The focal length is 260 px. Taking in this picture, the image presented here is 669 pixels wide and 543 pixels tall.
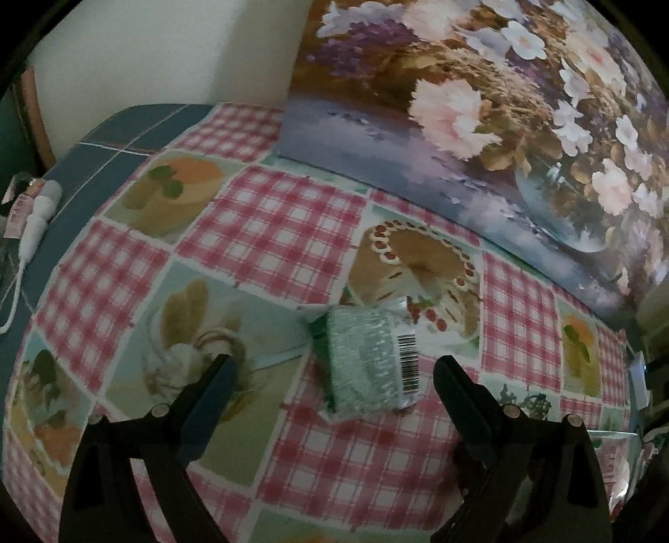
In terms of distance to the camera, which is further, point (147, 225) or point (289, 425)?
point (147, 225)

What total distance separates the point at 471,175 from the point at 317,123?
0.151 m

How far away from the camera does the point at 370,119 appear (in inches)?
7.55

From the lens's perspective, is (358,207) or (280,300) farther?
(358,207)

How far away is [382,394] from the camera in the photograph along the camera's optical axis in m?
0.122

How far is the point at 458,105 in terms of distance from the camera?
0.520 ft

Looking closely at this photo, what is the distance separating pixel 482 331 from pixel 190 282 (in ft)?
0.730

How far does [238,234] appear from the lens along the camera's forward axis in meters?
0.184

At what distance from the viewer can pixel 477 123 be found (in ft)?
0.534

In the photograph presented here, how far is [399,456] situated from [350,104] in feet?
0.895

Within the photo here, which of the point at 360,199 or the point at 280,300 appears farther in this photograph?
the point at 360,199

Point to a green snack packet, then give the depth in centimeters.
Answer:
(368, 361), 12.7 centimeters

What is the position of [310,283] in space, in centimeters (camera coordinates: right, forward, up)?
(-1.5, 17.4, 0.2)

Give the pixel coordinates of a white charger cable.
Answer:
[34, 225]

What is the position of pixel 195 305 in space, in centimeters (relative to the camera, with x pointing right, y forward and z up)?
(-9.1, 15.2, -1.2)

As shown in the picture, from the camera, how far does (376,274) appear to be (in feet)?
0.612

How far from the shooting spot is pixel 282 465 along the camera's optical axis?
0.383 ft

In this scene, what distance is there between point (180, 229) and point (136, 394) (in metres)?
0.129

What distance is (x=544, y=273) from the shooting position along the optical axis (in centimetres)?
22.7
